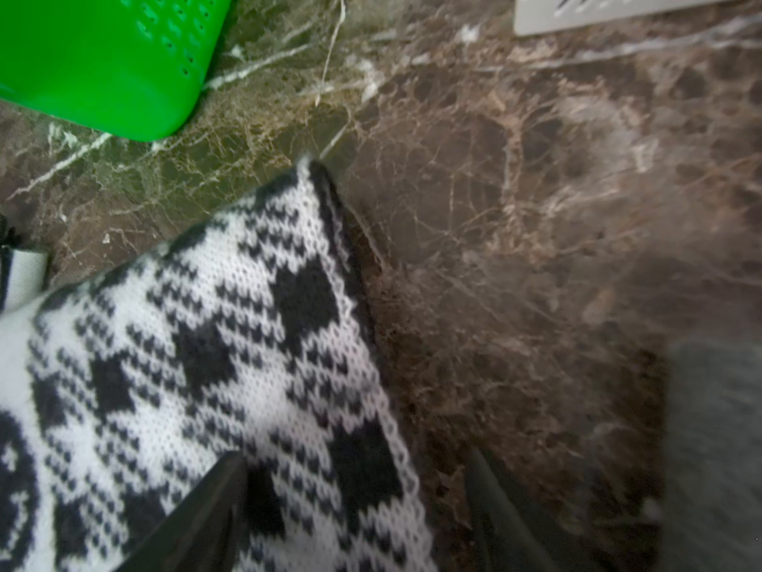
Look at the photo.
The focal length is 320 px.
Input: up or down in the picture so the gripper points at the grey cloth at pixel x=719, y=412
Output: up
Input: Would you say the grey cloth at pixel x=719, y=412 is left or right of the gripper?
Output: right
